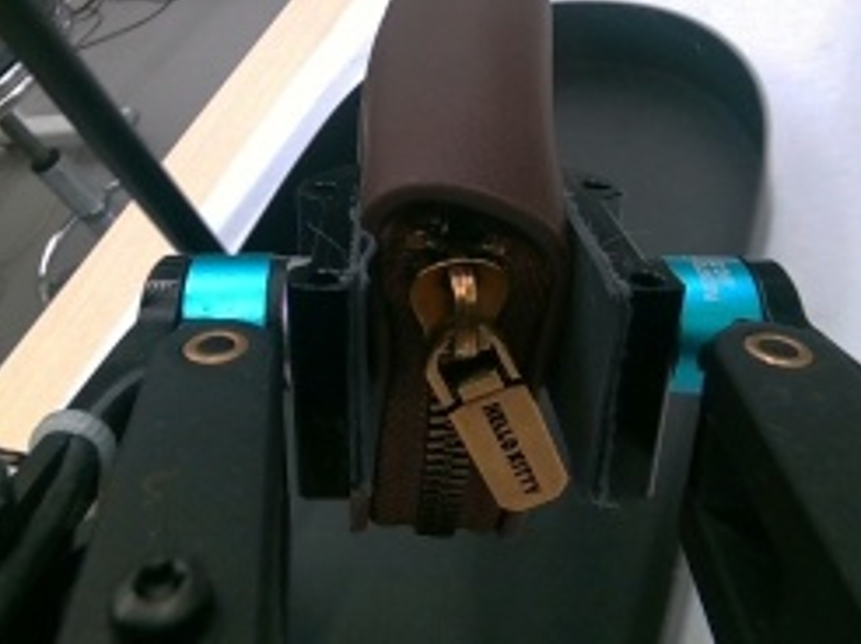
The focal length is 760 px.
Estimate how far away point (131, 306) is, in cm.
32.3
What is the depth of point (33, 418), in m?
0.301
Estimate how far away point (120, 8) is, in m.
2.196
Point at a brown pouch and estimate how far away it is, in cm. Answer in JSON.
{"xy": [460, 169], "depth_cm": 9.1}
